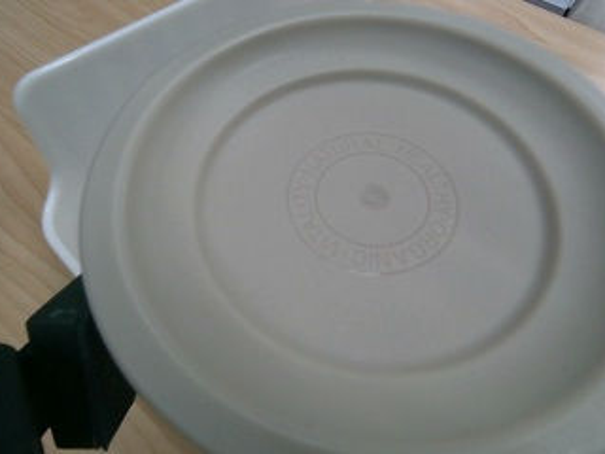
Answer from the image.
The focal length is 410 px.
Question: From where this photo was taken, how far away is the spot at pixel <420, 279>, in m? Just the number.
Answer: 0.073

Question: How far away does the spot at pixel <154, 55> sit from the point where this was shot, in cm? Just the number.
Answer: 16.3

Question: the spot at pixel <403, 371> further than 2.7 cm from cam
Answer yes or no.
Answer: yes

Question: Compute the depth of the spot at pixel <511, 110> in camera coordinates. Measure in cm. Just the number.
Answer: 8.5

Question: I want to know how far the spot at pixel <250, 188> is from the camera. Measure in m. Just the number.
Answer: 0.081

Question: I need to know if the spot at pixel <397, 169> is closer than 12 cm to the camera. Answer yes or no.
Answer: yes

